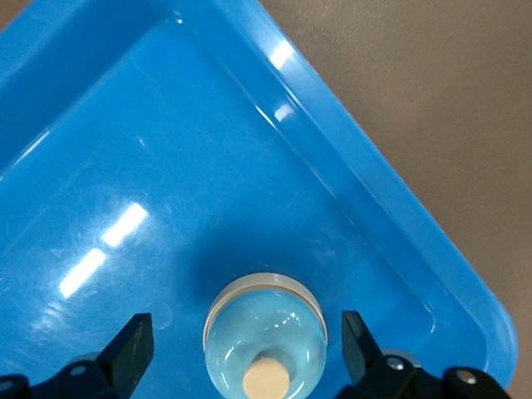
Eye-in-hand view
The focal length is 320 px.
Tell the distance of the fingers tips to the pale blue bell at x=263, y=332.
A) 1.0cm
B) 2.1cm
B)
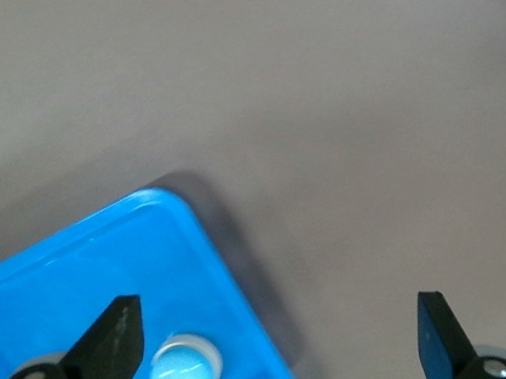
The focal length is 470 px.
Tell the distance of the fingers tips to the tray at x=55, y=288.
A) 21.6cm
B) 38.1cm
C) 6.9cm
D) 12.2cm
B)
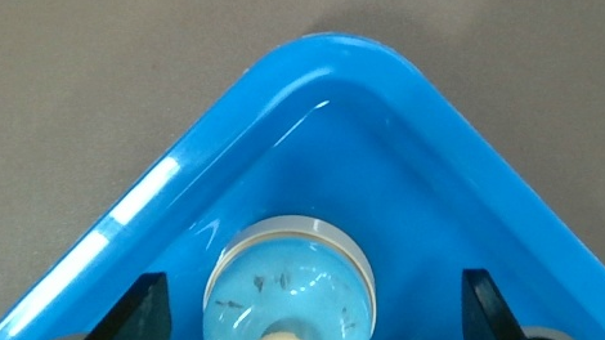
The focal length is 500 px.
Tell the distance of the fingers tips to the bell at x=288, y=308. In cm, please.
1.2cm
